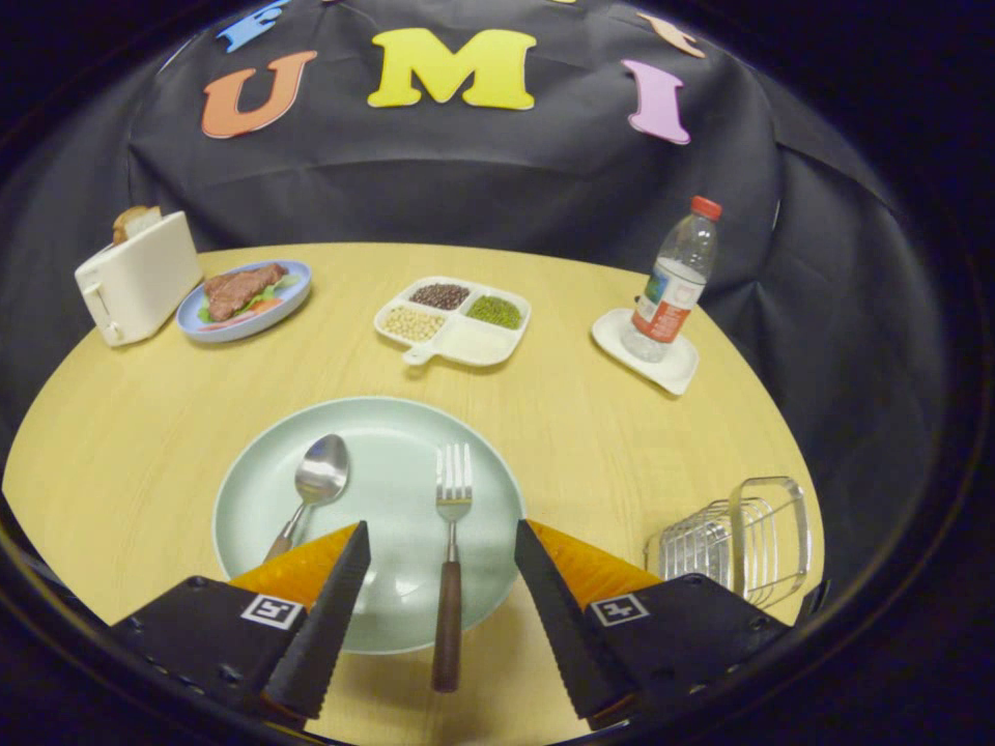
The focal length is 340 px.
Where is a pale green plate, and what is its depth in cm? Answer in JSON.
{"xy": [391, 435], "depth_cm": 24.9}
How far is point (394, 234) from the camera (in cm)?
67.2
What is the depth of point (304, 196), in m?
0.580
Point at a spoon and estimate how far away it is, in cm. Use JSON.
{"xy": [313, 487], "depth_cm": 20.4}
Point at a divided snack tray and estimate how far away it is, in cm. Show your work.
Location: (453, 319)
Edges: (374, 319), (527, 324)
Span in the image = sqrt((527 - 374)^2 + (324 - 319)^2) = 153 px
Actual span ≈ 17.6 cm
Depth = focal length * actual span / span in the image = 340 * 17.6 / 153 = 39.1 cm
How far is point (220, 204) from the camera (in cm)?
54.5
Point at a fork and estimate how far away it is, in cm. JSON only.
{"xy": [451, 565], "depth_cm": 16.9}
